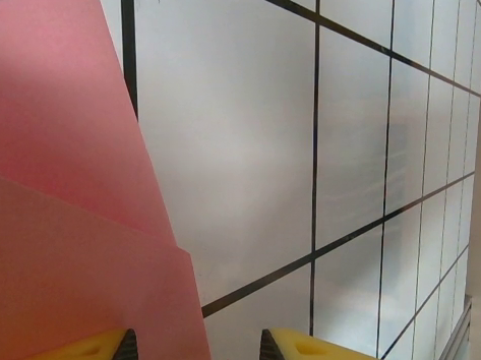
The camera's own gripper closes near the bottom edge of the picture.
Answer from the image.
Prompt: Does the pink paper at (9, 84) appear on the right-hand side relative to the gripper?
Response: nope

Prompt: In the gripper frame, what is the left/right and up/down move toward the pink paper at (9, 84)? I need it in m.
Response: 0.035 meters to the left, 0.058 meters up

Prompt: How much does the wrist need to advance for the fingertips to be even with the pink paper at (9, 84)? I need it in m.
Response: around 0.007 meters

